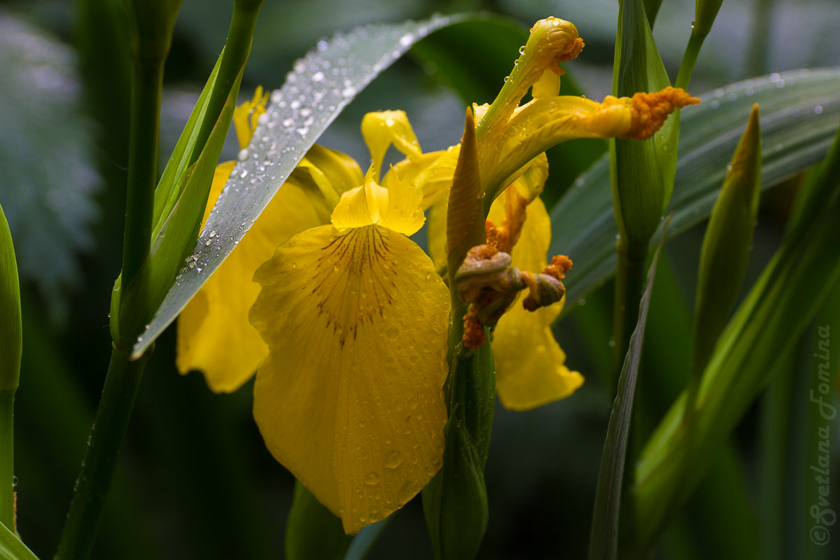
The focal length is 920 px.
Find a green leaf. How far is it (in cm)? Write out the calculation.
Pixel: (286, 143)
Edge pixels: (133, 354), (435, 17)
Size in pixels = √((435 - 133)² + (354 - 17)²) = 453 px
Real size ≈ 8.7 cm
Depth = focal length · real size / size in pixels = 920 · 8.7 / 453 = 17.7 cm
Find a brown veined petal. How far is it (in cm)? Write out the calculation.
Pixel: (353, 367)
Edge pixels: (344, 231), (364, 526)
Size in pixels = √((364 - 344)² + (526 - 231)²) = 296 px
Real size ≈ 4.9 cm
Depth = focal length · real size / size in pixels = 920 · 4.9 / 296 = 15.2 cm
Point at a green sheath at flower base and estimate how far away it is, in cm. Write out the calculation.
Pixel: (727, 243)
Edge pixels: (697, 374), (757, 108)
Size in pixels = √((757 - 697)² + (374 - 108)²) = 273 px
Real size ≈ 5.4 cm
Depth = focal length · real size / size in pixels = 920 · 5.4 / 273 = 18.2 cm
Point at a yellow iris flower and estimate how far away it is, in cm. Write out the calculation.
Pixel: (387, 290)
Edge pixels: (265, 442), (580, 43)
Size in pixels = √((580 - 265)² + (442 - 43)²) = 508 px
Real size ≈ 8.5 cm
Depth = focal length · real size / size in pixels = 920 · 8.5 / 508 = 15.4 cm
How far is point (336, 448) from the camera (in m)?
0.15
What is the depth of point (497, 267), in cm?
13.7
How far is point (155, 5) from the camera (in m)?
0.13
